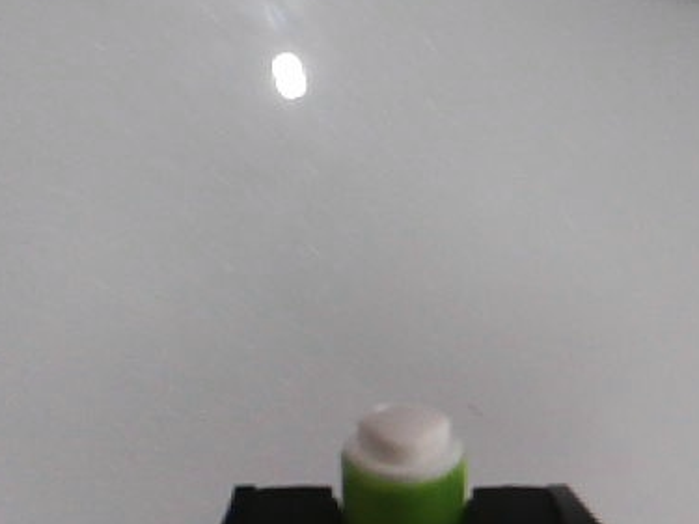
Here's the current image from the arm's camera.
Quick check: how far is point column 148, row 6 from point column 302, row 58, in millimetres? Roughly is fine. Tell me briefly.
54 millimetres or so.
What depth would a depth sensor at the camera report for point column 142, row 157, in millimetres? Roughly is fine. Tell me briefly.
Maybe 295 millimetres.
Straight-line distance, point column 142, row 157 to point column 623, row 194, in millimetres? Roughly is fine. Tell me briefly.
About 151 millimetres.
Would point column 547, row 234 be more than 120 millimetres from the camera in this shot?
Yes
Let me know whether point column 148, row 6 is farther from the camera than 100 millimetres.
Yes
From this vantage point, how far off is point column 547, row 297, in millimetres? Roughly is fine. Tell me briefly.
Roughly 275 millimetres.
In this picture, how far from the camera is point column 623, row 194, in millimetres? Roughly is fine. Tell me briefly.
283 millimetres.
